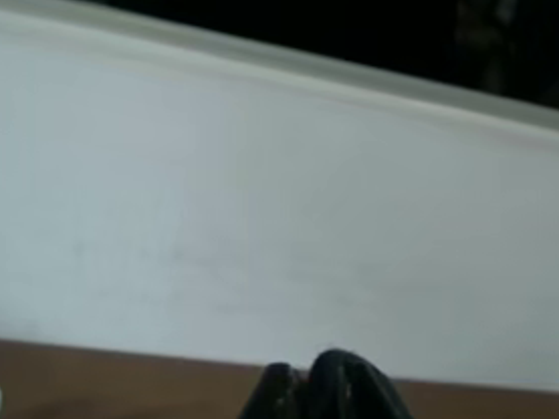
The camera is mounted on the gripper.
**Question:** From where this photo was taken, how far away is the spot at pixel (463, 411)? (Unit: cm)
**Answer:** 82.7 cm

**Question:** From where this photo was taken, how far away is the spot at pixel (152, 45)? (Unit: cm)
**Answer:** 58.2 cm

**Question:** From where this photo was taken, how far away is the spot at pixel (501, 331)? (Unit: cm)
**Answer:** 82.2 cm

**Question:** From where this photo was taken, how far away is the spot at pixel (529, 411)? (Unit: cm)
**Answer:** 85.8 cm

